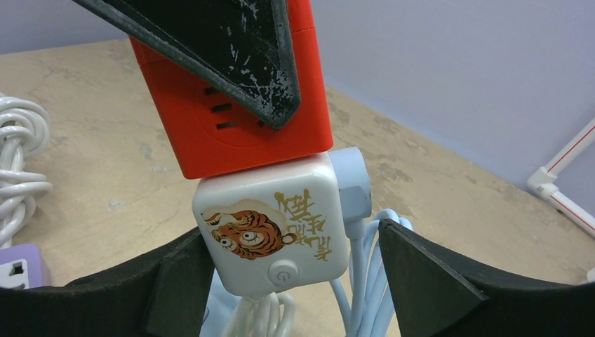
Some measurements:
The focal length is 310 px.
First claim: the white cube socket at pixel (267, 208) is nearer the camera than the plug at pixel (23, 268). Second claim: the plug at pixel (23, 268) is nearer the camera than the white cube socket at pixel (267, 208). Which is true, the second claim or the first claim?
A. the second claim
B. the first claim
B.
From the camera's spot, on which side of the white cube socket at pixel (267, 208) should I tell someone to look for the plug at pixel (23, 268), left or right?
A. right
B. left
B.
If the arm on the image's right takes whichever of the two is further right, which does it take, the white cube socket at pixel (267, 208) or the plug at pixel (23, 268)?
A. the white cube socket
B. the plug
A.
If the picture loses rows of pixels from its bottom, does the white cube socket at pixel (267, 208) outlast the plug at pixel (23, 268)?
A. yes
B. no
A.
